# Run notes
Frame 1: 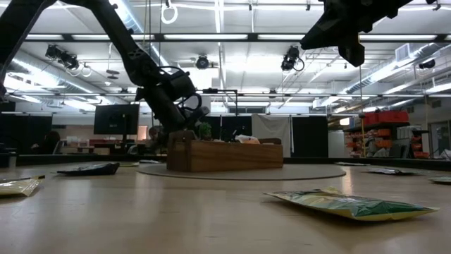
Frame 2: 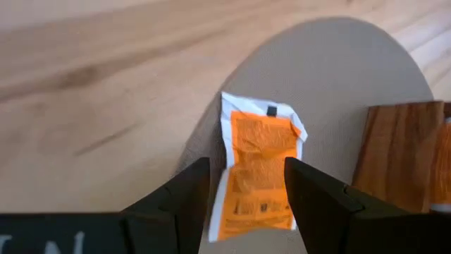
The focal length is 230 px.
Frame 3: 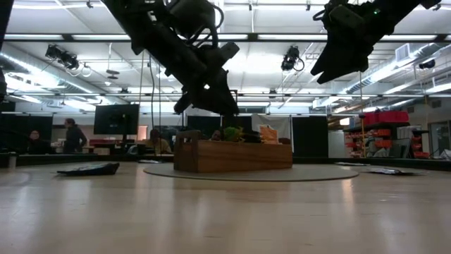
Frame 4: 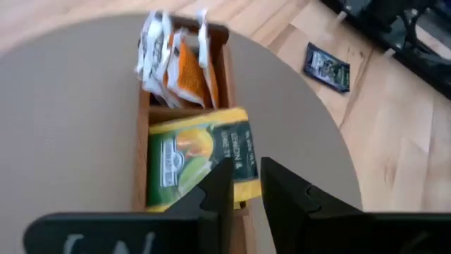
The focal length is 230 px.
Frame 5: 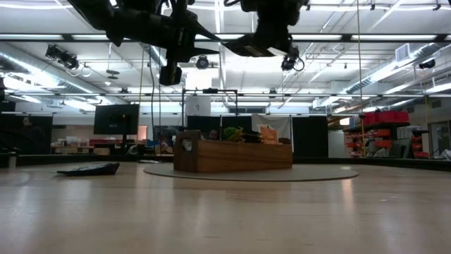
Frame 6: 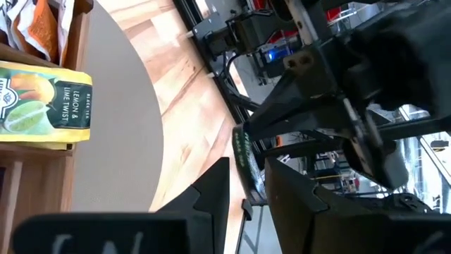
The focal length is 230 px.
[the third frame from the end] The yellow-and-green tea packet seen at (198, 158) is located 2.1 inches from the end effector's fingertips.
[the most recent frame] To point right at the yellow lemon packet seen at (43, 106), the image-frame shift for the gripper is up.
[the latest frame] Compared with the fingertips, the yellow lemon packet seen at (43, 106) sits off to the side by 6.1 inches to the left.
